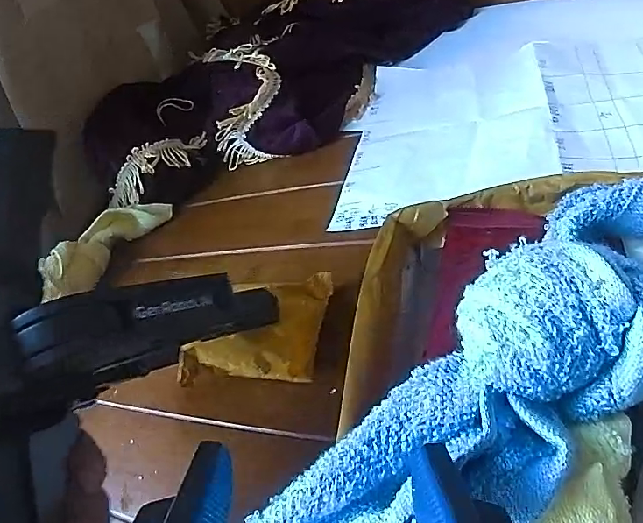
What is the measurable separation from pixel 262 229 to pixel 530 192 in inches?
7.83

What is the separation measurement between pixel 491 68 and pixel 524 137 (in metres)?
0.12

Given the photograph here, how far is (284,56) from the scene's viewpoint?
17.13 inches

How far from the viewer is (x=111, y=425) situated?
29.2 cm

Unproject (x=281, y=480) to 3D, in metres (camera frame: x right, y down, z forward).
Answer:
(-0.018, 0.096, 0.224)

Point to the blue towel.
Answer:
(549, 336)

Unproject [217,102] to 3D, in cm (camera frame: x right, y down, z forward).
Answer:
(-9.1, -14.2, 45.7)

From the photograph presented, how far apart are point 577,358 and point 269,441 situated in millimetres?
161

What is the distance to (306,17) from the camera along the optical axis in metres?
0.49

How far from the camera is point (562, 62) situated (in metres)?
0.38

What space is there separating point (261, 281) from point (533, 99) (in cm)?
22.8

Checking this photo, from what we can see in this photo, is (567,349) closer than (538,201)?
Yes

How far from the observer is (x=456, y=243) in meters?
0.22

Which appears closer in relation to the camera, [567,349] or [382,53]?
[567,349]

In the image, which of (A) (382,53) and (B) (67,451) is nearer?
(B) (67,451)

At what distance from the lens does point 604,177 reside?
0.22 meters

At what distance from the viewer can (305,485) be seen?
0.459ft

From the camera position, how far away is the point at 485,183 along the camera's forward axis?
1.023 ft
